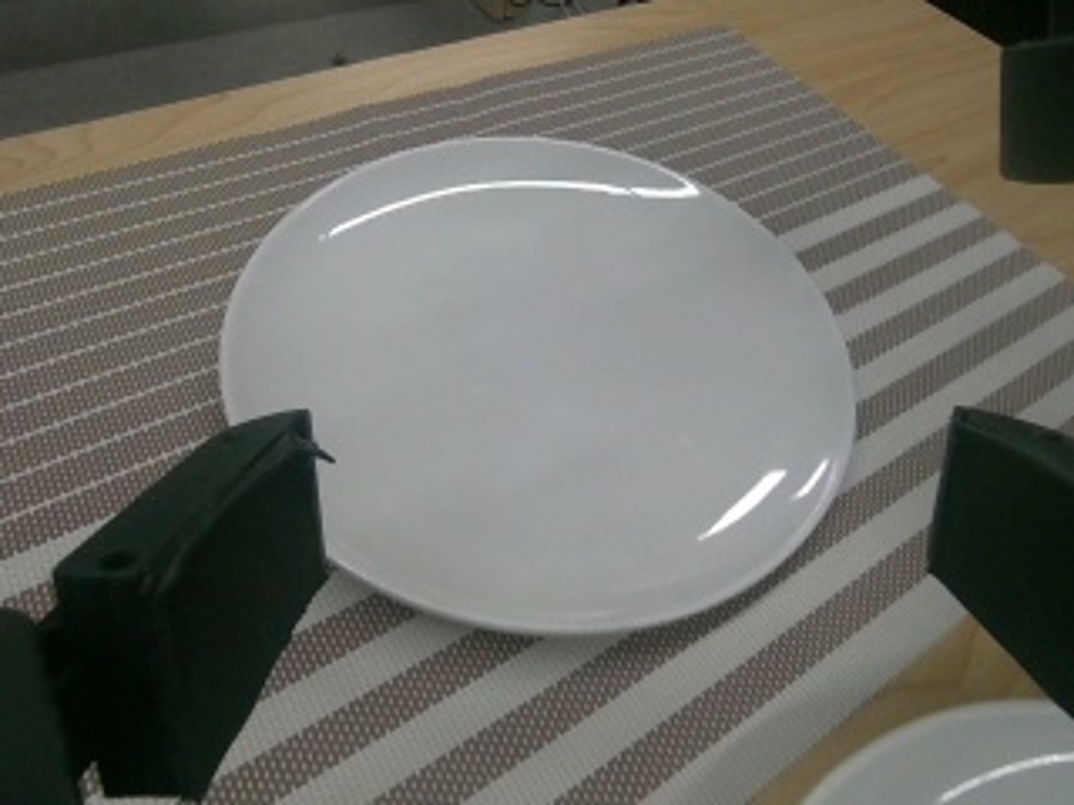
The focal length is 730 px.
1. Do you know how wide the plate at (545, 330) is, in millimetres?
193 millimetres.
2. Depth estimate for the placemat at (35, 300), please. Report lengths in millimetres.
240 millimetres.
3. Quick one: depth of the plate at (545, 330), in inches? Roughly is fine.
10 inches.
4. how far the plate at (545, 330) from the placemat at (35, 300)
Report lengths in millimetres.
170 millimetres.
